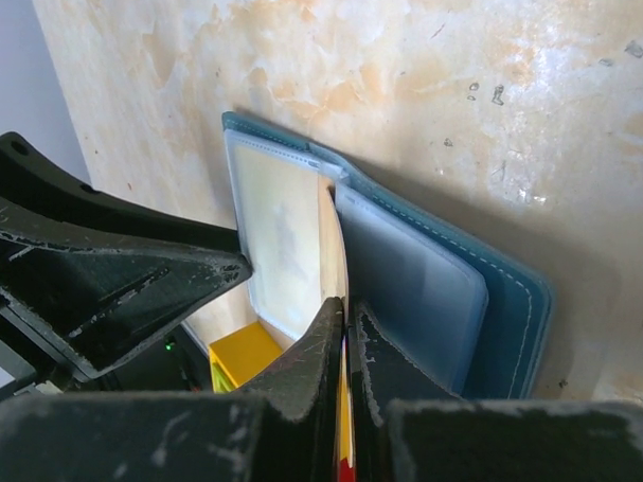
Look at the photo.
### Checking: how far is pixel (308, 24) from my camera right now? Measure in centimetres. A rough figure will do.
14

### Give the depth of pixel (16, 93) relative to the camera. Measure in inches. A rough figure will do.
21

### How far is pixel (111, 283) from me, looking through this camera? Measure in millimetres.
202

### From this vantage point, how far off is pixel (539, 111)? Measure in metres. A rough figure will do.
0.09

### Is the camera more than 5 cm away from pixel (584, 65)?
yes

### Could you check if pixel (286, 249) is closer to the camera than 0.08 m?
no

